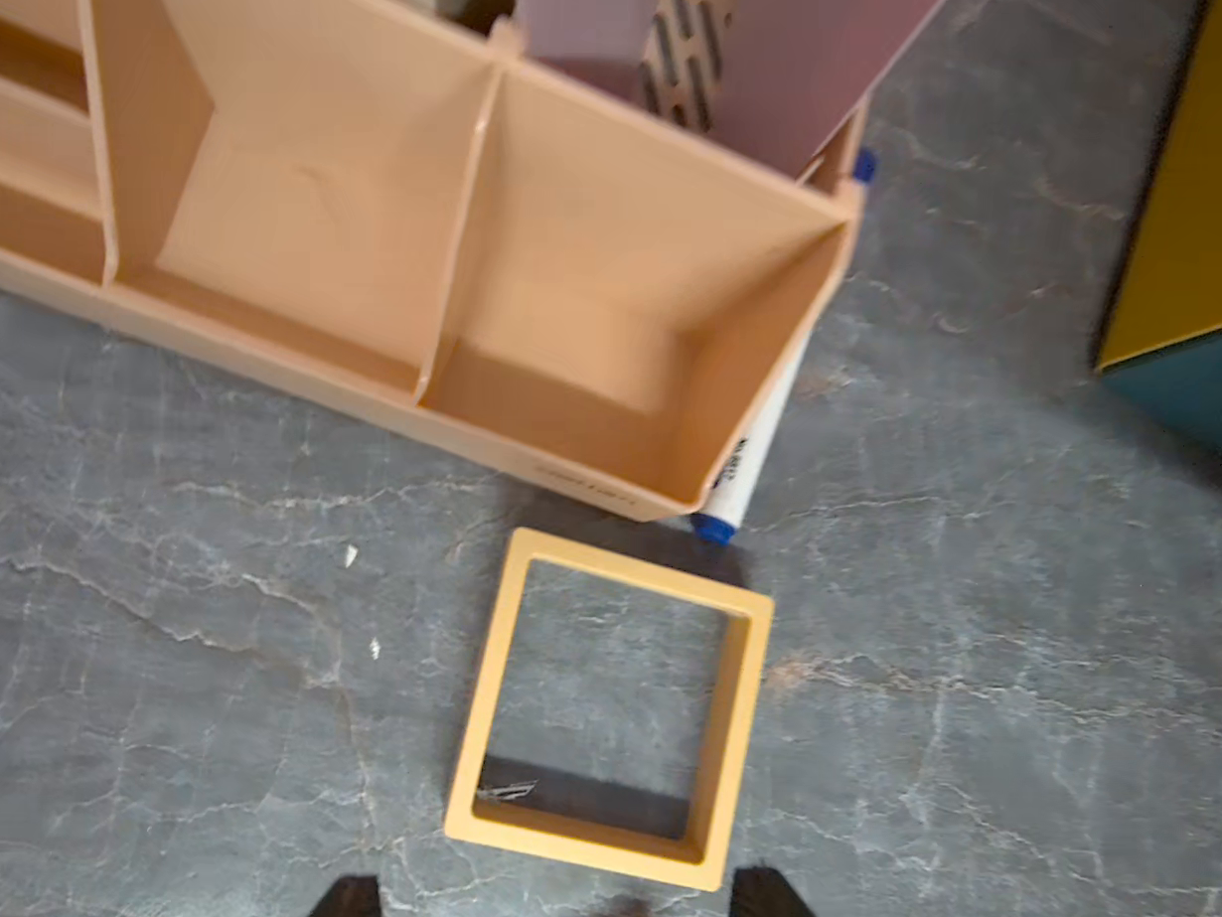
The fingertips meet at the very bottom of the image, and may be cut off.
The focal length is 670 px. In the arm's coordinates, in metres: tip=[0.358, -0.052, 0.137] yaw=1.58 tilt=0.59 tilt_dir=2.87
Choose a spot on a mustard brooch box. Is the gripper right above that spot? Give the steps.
Mustard brooch box: at (607, 719)
Where the gripper would land: (492, 739)
Offset right in the image ≈ 0.041 m
Offset up in the image ≈ 0.000 m
Image right, in the arm's axes = (cos(yaw), sin(yaw)) = (cos(1.58), sin(1.58)) = (-0.009, 1.000)
Image up, in the arm's axes = (-sin(yaw), cos(yaw)) = (-1.000, -0.009)
Move = offset right × image right + offset up × image up = 0.041 × (-0.009, 1.000) + 0.000 × (-1.000, -0.009) = (0.000, 0.041) m
New position = tip + move = (0.358, -0.052) + (0.000, 0.041) = (0.358, -0.011) m
Distance to move = √(0.000² + 0.041²) = 0.041 m
Lined up (within 0.02 m)? 0.041 ≥ 0.02, so no
